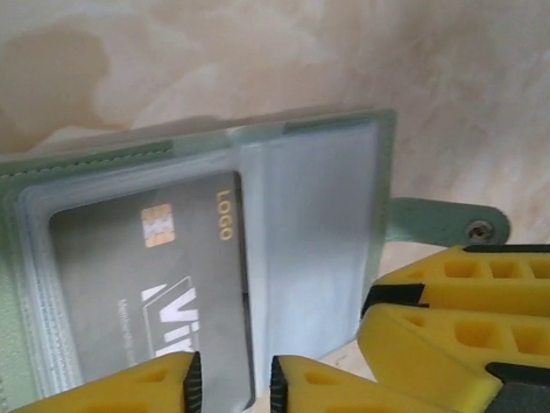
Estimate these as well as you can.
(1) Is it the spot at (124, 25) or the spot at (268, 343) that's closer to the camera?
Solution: spot at (124, 25)
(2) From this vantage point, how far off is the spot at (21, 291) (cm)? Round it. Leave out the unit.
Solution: 11
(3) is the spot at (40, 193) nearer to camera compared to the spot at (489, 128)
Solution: yes
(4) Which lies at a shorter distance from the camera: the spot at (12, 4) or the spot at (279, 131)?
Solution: spot at (12, 4)
